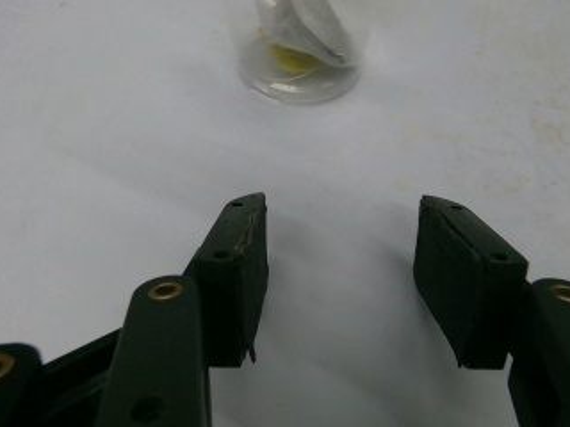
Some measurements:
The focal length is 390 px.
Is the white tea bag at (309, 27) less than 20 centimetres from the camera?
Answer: Yes
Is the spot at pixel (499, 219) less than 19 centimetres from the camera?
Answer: Yes
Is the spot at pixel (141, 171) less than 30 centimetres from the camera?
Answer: Yes
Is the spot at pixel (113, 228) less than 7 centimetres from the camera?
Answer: No
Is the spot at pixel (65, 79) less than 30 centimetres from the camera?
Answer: Yes
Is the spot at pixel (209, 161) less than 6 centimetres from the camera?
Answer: No
